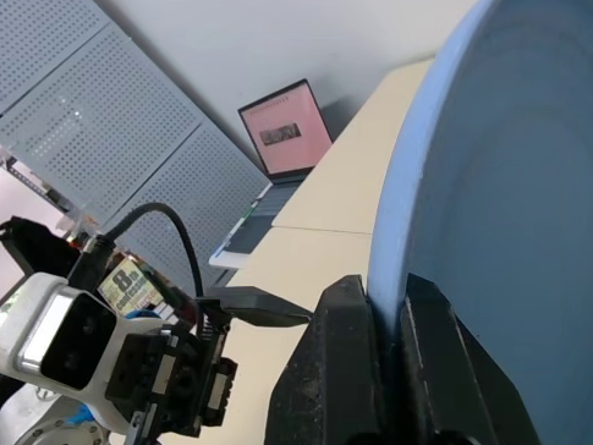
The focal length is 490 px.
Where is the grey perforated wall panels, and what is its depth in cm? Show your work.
Location: (61, 92)
Edge pixels: (28, 166), (130, 38)
Span in pixels = √((130 − 28)² + (166 − 38)²) = 164 px
True span ≈ 39.9 cm
Depth = focal length × true span / span in pixels = 490 × 39.9 / 164 = 119.2 cm
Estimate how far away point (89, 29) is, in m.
1.14
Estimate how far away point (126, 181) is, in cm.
121.4
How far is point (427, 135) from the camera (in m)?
0.08
